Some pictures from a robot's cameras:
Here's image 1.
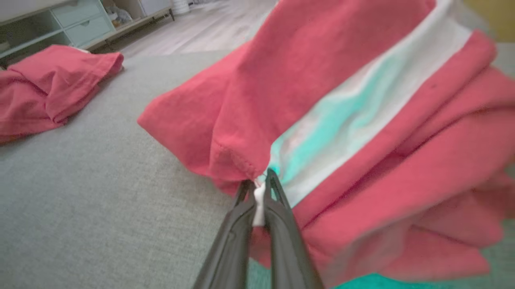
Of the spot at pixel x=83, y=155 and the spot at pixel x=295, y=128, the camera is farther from the spot at pixel x=83, y=155.
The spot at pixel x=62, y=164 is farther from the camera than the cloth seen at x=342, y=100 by 8 cm.
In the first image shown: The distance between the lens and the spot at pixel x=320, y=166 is 10 cm.
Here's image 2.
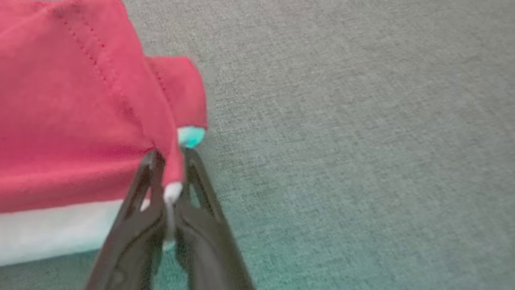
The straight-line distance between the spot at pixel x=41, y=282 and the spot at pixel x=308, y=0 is 19 cm.
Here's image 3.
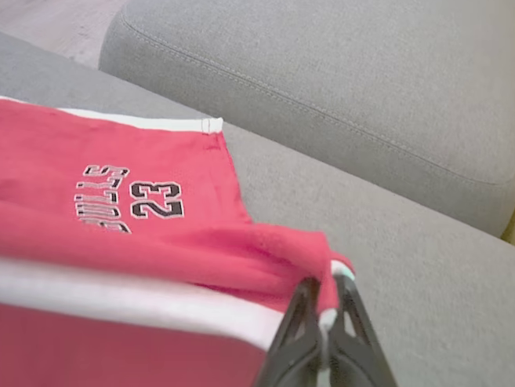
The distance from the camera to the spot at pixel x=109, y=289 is 15 cm.
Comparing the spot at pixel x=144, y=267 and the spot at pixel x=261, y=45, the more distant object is the spot at pixel x=261, y=45.
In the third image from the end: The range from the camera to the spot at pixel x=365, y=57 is 9 cm.
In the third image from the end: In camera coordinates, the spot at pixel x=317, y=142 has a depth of 10 cm.
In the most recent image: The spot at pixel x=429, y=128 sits 45 cm from the camera.
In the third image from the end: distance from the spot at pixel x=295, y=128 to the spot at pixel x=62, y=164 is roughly 21 cm
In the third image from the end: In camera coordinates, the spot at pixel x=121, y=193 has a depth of 14 cm.
